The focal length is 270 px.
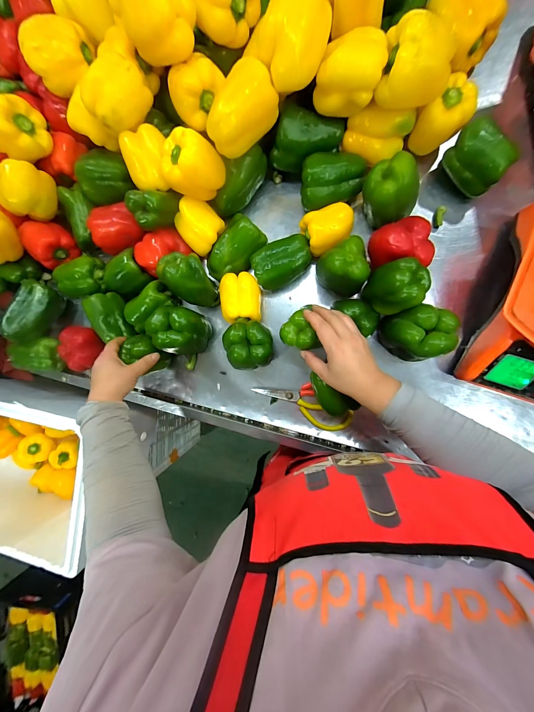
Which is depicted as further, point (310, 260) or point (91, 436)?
point (310, 260)

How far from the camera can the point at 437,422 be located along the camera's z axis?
32.7 centimetres

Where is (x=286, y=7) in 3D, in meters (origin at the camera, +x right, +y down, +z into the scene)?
(0.023, -0.425, 0.326)

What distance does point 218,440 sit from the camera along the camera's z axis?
1394 mm

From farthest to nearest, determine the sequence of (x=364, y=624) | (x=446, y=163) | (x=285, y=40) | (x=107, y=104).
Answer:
(x=446, y=163)
(x=107, y=104)
(x=285, y=40)
(x=364, y=624)

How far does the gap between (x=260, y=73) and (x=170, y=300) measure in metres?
0.35

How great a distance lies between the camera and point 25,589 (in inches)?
54.98

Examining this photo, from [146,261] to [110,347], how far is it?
167 mm

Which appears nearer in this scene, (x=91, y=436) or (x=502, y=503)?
(x=502, y=503)

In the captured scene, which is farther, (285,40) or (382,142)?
(382,142)

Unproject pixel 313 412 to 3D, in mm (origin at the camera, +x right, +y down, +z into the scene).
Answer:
(88, 109, 512)

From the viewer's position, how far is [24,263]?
1.806 ft

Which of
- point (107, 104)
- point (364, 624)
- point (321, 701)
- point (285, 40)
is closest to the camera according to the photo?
point (321, 701)

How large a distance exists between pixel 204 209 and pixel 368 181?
27.3 centimetres

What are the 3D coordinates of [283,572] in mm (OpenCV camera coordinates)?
(12, 160, 198)

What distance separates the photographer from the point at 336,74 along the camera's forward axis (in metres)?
0.36

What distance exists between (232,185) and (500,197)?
46.8 cm

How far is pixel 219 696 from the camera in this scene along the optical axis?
149 mm

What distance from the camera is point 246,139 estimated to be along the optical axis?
40.5cm

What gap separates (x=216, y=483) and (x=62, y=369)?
1069 millimetres

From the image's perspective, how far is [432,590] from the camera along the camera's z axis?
0.18 metres

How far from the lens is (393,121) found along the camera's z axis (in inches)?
15.99

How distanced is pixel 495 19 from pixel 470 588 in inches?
27.64
